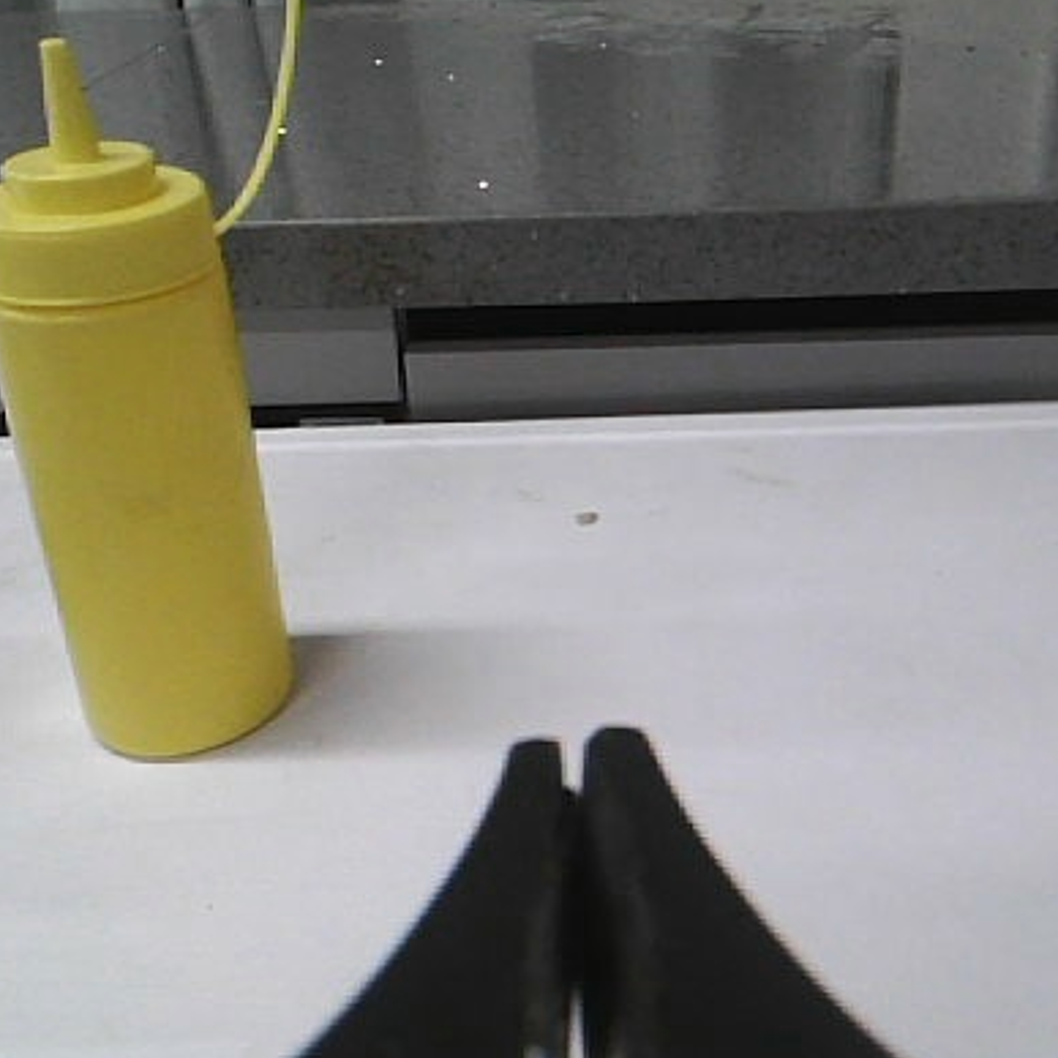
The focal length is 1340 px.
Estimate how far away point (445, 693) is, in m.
0.427
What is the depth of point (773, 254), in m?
0.560
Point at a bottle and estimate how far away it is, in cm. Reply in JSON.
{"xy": [96, 244], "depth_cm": 32.5}
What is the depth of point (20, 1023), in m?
0.319
